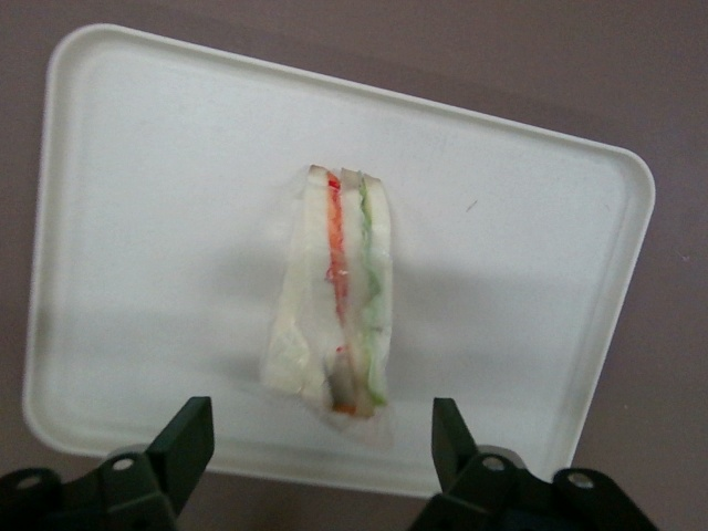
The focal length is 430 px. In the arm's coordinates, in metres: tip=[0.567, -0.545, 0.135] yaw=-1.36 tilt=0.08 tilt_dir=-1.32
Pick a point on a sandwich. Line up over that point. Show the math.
Sandwich: pixel (335, 295)
Spot straight below the gripper: (323, 363)
Gap right in the picture ≈ 0.006 m
Gap up in the picture ≈ 0.030 m
Picture right, in the arm's axes = (cos(yaw), sin(yaw)) = (cos(-1.36), sin(-1.36)) = (0.209, -0.978)
Picture up, in the arm's axes = (-sin(yaw), cos(yaw)) = (0.978, 0.209)
Move = gap right * picture right + gap up * picture up = 0.006 * (0.209, -0.978) + 0.030 * (0.978, 0.209) = (0.031, 0.000) m
Goal = tip + move = (0.567, -0.545) + (0.031, 0.000) = (0.598, -0.545) m
Distance to move = sqrt(0.031^2 + 0.000^2) = 0.031 m
Lined up already (within 0.02 m)? 0.031 >= 0.02, so no
